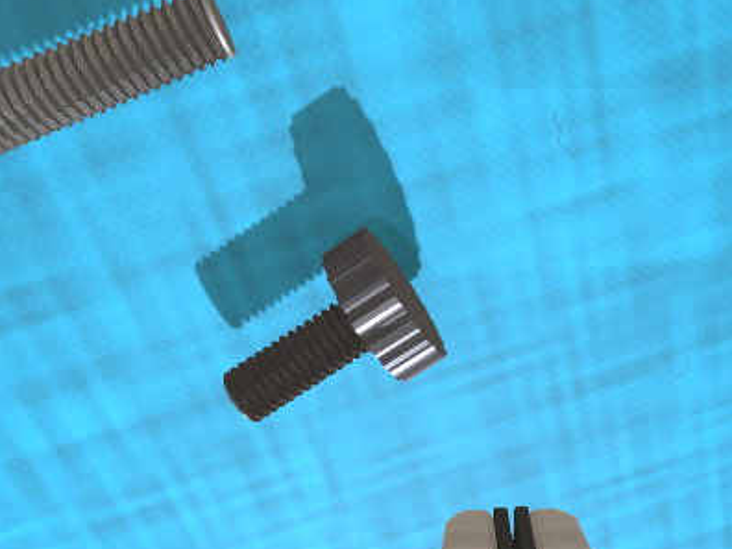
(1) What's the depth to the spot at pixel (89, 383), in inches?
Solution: Around 6 in
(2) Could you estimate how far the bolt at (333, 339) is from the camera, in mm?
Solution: Around 133 mm
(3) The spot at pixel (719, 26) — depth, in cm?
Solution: Around 13 cm
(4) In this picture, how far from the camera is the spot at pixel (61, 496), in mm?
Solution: Around 159 mm
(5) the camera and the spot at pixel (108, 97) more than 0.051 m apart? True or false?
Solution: True
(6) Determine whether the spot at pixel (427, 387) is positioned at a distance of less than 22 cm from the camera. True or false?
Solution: True
